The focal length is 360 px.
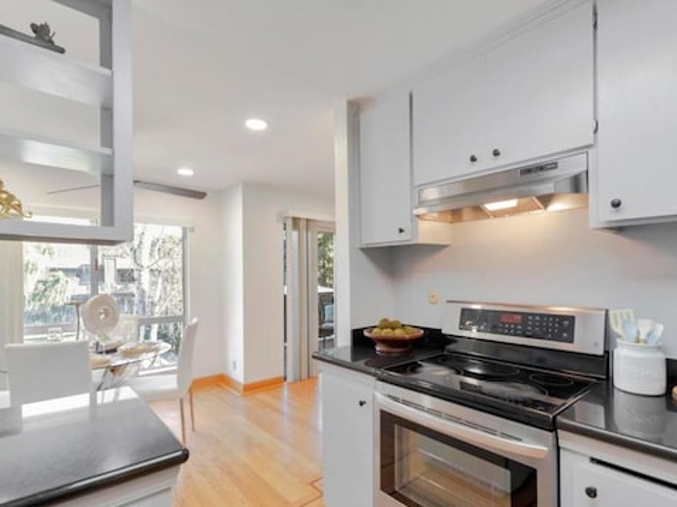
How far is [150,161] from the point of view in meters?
3.49

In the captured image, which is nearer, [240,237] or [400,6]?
[400,6]

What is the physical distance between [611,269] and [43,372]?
3158mm

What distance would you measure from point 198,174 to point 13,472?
11.2 ft

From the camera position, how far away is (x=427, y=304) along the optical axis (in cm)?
222

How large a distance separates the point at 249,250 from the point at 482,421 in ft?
11.1

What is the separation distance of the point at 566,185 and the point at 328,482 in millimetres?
1834

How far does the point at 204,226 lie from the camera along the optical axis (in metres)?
4.55

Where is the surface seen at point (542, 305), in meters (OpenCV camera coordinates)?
(0.98, 0.25, 1.70)

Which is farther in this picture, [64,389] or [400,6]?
[64,389]

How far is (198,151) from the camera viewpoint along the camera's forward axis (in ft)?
10.6

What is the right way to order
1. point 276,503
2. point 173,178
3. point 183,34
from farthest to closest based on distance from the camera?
1. point 173,178
2. point 276,503
3. point 183,34

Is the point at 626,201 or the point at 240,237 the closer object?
the point at 626,201

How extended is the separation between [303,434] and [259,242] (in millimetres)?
2168

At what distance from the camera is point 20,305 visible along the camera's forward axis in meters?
3.33

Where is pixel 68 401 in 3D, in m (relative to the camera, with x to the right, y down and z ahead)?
(-0.96, 0.53, 1.32)

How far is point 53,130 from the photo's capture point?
2.70 meters

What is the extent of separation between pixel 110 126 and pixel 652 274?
2.06 metres

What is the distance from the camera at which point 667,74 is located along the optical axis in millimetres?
1178

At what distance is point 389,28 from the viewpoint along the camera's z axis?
5.22ft

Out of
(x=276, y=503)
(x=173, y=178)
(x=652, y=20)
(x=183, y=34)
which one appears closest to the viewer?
(x=652, y=20)

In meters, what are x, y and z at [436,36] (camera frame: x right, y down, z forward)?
(0.44, -0.96, 1.64)

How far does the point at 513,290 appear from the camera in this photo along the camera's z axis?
1.83m
